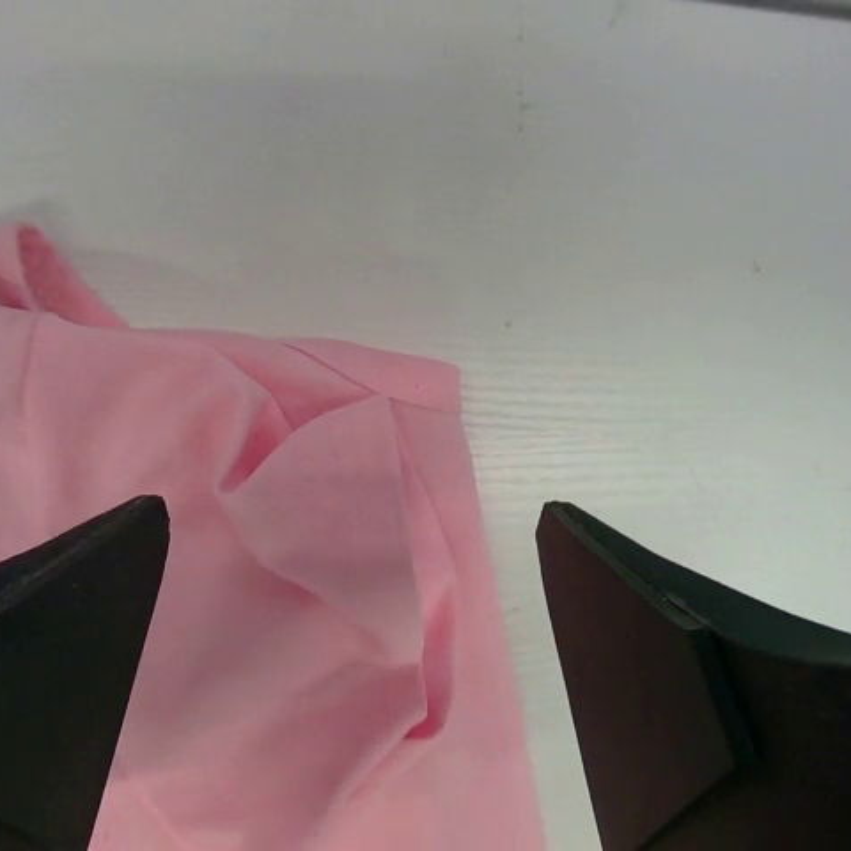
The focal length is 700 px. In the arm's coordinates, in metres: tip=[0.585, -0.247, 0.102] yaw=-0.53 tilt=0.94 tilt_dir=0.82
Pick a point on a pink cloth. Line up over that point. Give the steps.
Pink cloth: pixel (327, 704)
Going straight down, the gripper lands at: (302, 497)
Offset right in the picture ≈ 0.009 m
Offset up in the picture ≈ -0.064 m
Picture right, in the arm's axes = (cos(yaw), sin(yaw)) = (cos(-0.53), sin(-0.53)) = (0.863, -0.506)
Picture up, in the arm's axes = (-sin(yaw), cos(yaw)) = (0.506, 0.863)
Move = offset right × picture right + offset up × picture up = 0.009 × (0.863, -0.506) + (-0.064) × (0.506, 0.863) = (-0.025, -0.060) m
Target = tip + move = (0.585, -0.247) + (-0.025, -0.060) = (0.560, -0.307) m
Distance to move = √((-0.025)² + (-0.060)²) = 0.065 m
Lined up before moving (within 0.02 m)? 0.065 ≥ 0.02, so no
